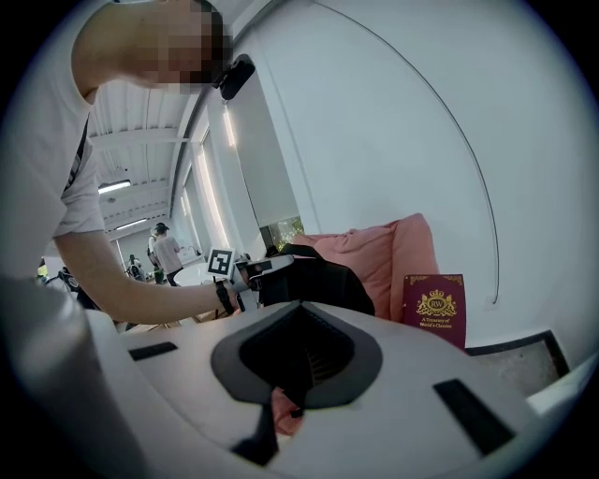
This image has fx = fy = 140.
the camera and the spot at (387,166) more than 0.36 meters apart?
Yes
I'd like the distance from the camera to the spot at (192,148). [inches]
67.7 inches
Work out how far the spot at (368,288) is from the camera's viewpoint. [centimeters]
50.0 centimeters
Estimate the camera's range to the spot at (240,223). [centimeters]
131.7 centimeters
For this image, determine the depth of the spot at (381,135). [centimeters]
44.9 centimeters
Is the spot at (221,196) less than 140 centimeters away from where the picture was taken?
No
